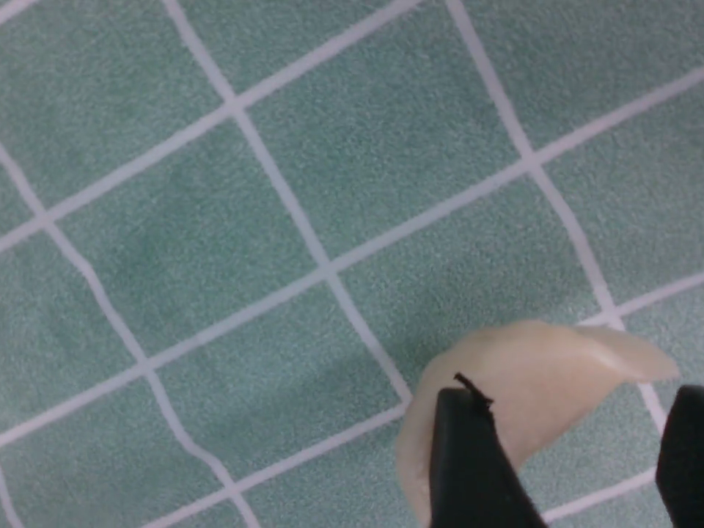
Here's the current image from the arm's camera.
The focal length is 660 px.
How far is pixel <75, 378> from where the picture was taken? Roughly is fine. Tell me briefly.
=> Pixel <75, 378> has a depth from the camera of 15 centimetres.
Find the distance between pixel <24, 27> and the camera. Roughly is fine. Tell me briefly.
=> The range from the camera to pixel <24, 27> is 13 centimetres.
At what distance from the camera does pixel <358, 167> appear? Roughly is fine. Answer in a sentence.
=> The distance from the camera to pixel <358, 167> comes out to 14 centimetres.
Find the distance between pixel <661, 160> and the camera. Roughly is fine. Tell me briefly.
=> The image puts pixel <661, 160> at a depth of 14 centimetres.
What is the distance between the camera and pixel <646, 374>? Roughly is fine. Tell me briefly.
=> Measured from the camera, pixel <646, 374> is 14 centimetres away.
How far is pixel <573, 182> from where the picture was taken? Roughly is fine. Tell me briefly.
=> The camera sees pixel <573, 182> at a depth of 14 centimetres.
